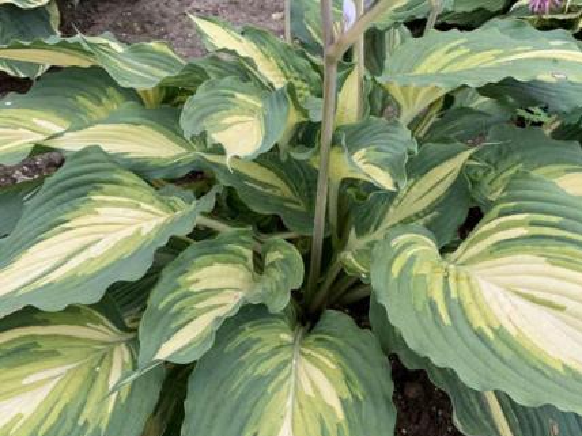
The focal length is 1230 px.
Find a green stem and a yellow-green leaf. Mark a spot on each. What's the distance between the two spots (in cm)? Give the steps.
Green stem: pixel (333, 205), depth ~ 118.9 cm
Yellow-green leaf: pixel (501, 59), depth ~ 111.5 cm
Offset in the image plane ~ 19.7 cm
Depth offset = 118.9 - 111.5 = 7.4 cm
Distance = sqrt(offset in the image plane**2 + depth offset**2) = sqrt(19.7**2 + 7.4**2) = 21.0 cm
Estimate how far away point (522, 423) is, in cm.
107.9
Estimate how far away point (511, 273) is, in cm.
100.7
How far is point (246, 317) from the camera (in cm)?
109.4
